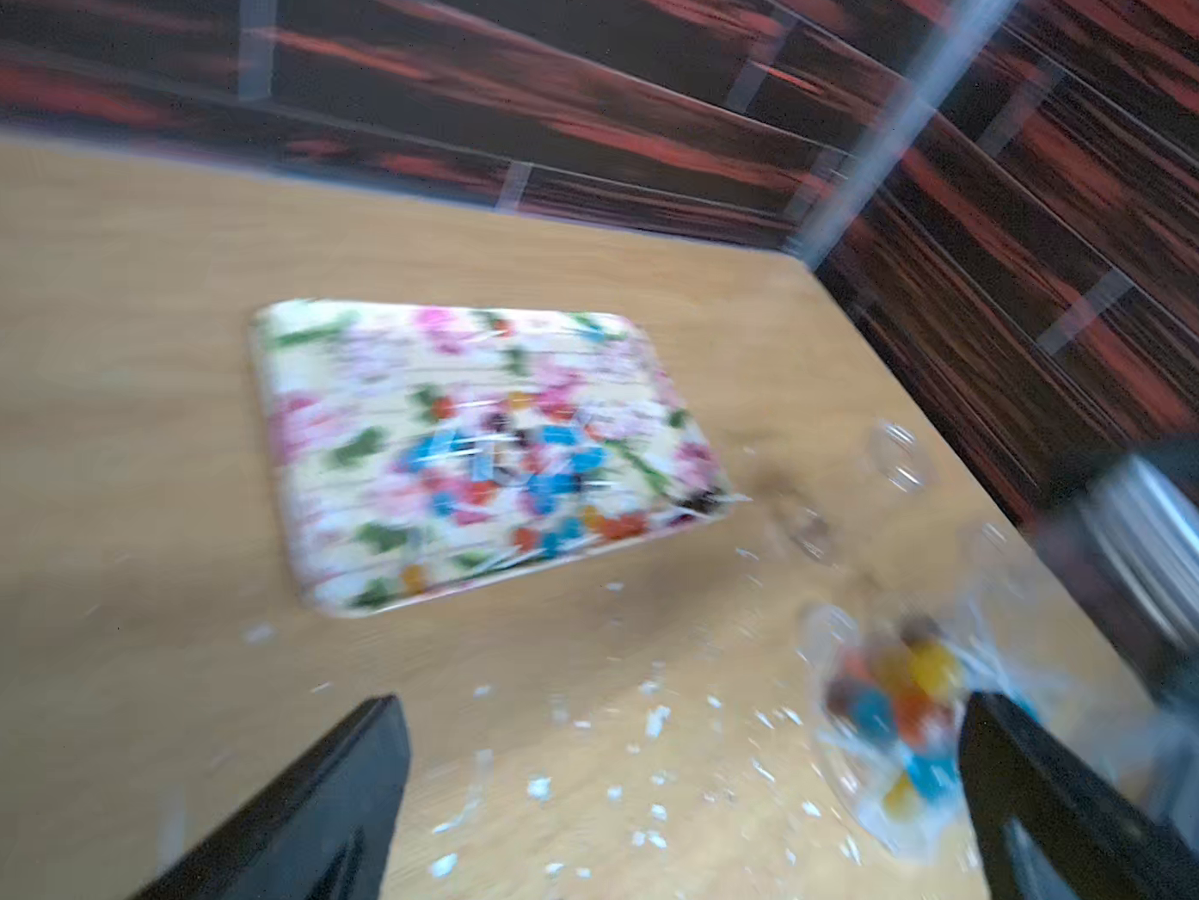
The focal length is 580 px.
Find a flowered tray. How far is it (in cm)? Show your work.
Pixel: (488, 443)
Endpoints: (275, 467), (676, 391)
Span in pixels = √((676 − 275)² + (467 − 391)²) = 408 px
True span ≈ 30.0 cm
Distance = focal length × true span ÷ span in pixels = 580 × 30.0 ÷ 408 = 42.6 cm
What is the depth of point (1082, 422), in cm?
68.8
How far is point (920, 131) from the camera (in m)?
0.798
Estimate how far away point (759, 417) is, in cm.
58.1
